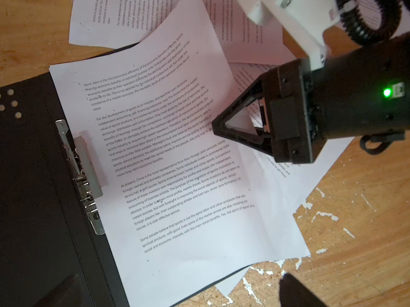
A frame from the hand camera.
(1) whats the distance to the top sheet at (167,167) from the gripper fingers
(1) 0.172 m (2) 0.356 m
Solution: 1
